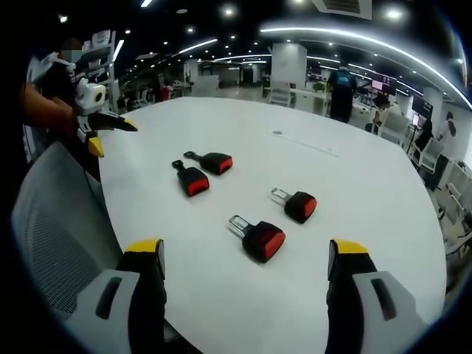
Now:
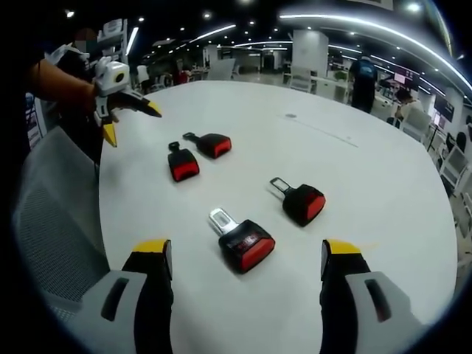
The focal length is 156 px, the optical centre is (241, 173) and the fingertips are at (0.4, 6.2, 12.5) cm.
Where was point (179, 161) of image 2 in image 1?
[190, 178]
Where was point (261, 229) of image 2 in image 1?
[274, 227]
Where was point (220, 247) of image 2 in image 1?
[243, 244]
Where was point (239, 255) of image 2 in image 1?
[261, 247]
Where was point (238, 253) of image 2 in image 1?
[260, 246]
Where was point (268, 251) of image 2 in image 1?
[281, 242]
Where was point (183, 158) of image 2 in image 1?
[193, 176]
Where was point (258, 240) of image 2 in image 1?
[274, 235]
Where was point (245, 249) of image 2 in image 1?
[266, 242]
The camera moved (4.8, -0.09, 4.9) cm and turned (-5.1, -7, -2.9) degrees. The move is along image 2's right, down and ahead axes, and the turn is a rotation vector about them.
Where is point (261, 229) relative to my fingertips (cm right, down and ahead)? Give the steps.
Same point in image 1: (274, 227)
Lens distortion: small
Without the rotation = (274, 227) rotated by (5.1, 7, 2.9) degrees = (291, 215)
Parallax in x = 291 - 261 = 30 px
Pixels from centre = 291 - 241 = 50 px
Depth = (focal length * move right - pixels from centre * move ahead) / parallax = (156 * 4.8 - 50 * 4.9) / 30 = (748.8 - 245) / 30 = 503.8 / 30 = 16.8 cm
Right of the camera ≈ 2.3 cm
Down from the camera ≈ 6.3 cm
From the fingertips = (right, down, depth) - fingertips = (2.3, 6.3, 16.8) - (0.4, 6.2, 12.5) = (1.9, 0.1, 4.3) cm
Between the fingers? no
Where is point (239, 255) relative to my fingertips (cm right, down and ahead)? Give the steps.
Same point in image 1: (261, 247)
Lens distortion: too large to triangulate
Depth ≈ 13.9 cm
Right of the camera ≈ -0.2 cm
Down from the camera ≈ 8.1 cm
From the fingertips = (right, down, depth) - fingertips = (-0.2, 8.1, 13.9) - (0.4, 6.2, 12.5) = (-0.6, 1.9, 1.4) cm
Between the fingers? no
